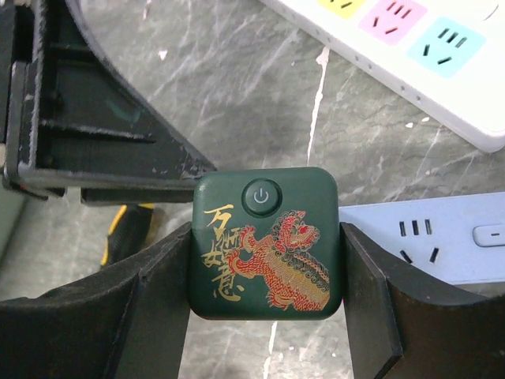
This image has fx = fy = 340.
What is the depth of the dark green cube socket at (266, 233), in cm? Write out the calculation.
Actual span ≈ 5.4 cm
Opposite edges: (266, 170), (266, 319)
Span in pixels = 319 − 170 = 149 px
Depth = focal length × actual span ÷ span in pixels = 340 × 5.4 ÷ 149 = 12.3 cm
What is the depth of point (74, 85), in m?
0.161
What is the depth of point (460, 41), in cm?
20.2
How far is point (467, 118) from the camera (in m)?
0.190
